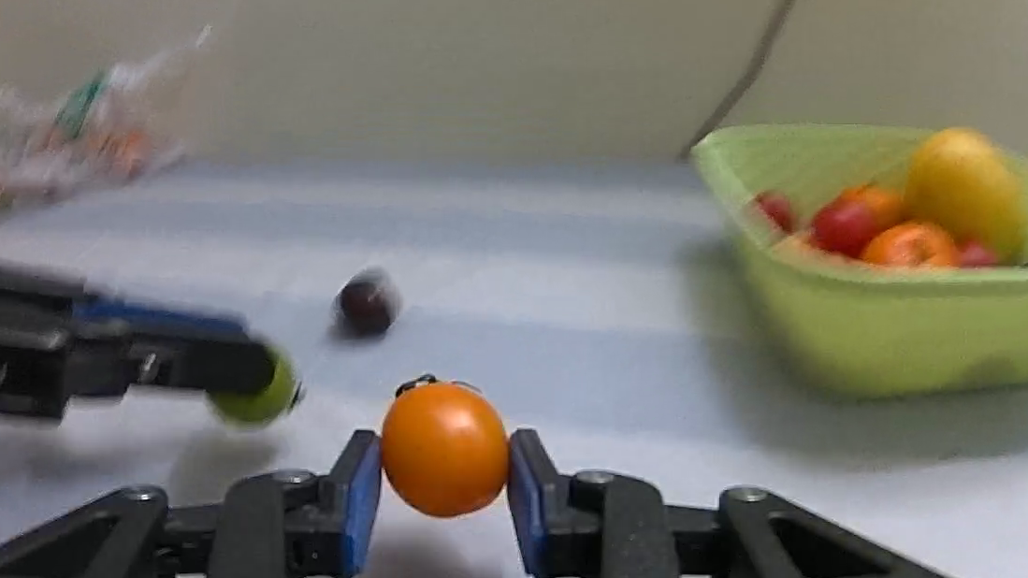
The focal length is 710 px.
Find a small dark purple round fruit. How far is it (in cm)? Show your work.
Position in the image: (369, 302)
Edge pixels: (353, 278), (381, 334)
Apparent size = √((381 - 353)² + (334 - 278)²) = 63 px
Physical size ≈ 2.5 cm
Distance = focal length · physical size / apparent size = 710 · 2.5 / 63 = 28.2 cm
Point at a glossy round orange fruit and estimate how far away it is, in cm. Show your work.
Position in the image: (444, 450)
Edge pixels: (444, 381), (444, 518)
Apparent size = 518 - 381 = 137 px
Physical size ≈ 2.8 cm
Distance = focal length · physical size / apparent size = 710 · 2.8 / 137 = 14.5 cm
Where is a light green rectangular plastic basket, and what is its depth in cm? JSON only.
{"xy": [926, 328], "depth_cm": 16.9}
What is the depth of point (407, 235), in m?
0.380
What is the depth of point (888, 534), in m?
0.147
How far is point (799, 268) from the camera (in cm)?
17.9
